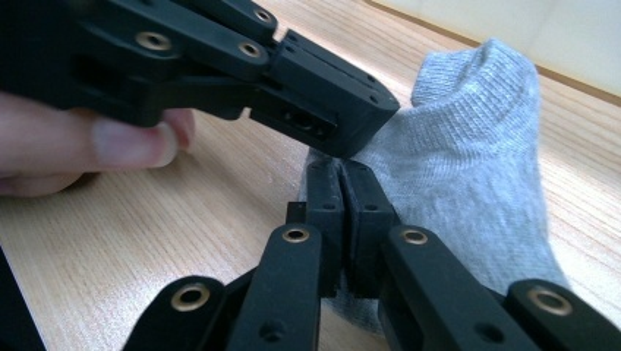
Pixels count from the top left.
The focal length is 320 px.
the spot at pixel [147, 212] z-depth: 127 millimetres
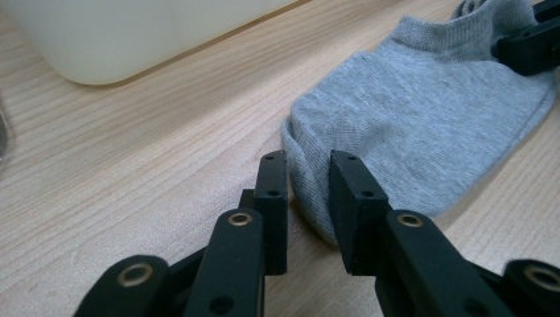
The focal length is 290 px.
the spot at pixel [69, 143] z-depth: 124 millimetres
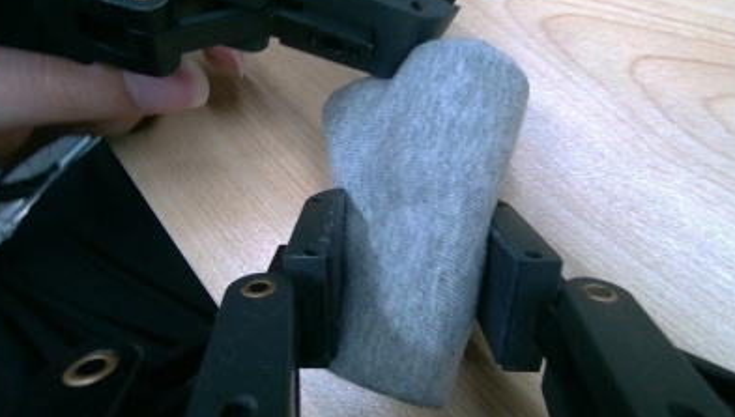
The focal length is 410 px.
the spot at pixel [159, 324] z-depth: 195 millimetres
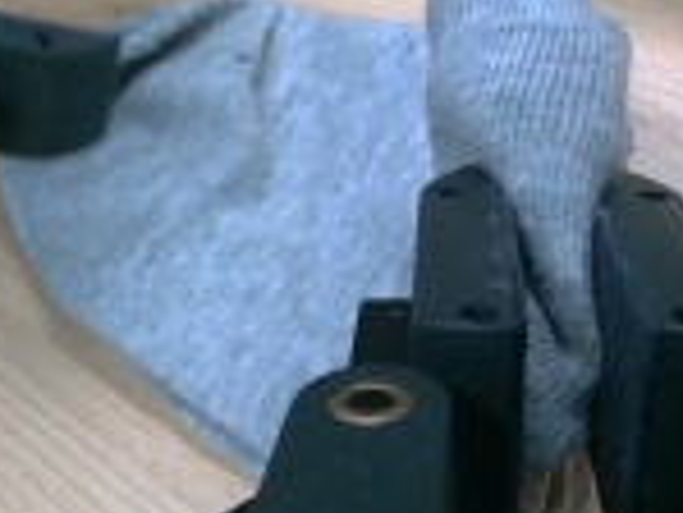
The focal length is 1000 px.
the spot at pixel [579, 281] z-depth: 94 millimetres
